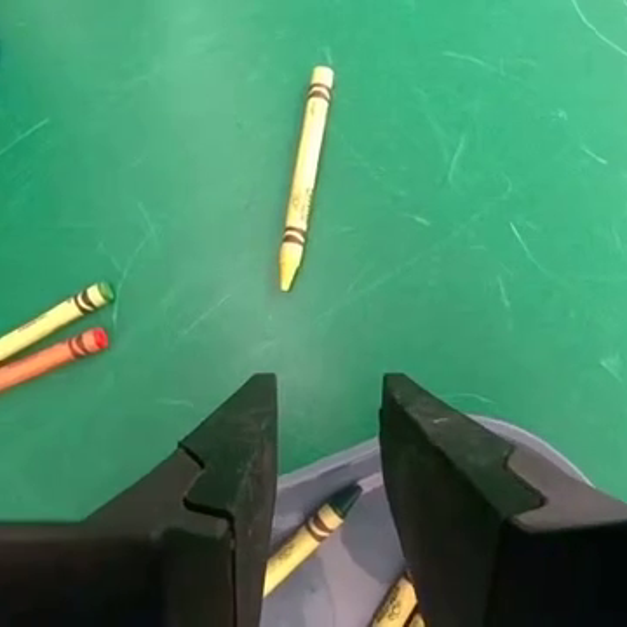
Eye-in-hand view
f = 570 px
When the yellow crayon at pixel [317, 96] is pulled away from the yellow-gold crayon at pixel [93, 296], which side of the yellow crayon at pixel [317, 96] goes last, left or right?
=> left
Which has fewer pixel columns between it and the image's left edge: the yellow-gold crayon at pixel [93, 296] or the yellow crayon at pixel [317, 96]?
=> the yellow-gold crayon
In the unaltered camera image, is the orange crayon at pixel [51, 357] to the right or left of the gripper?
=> left
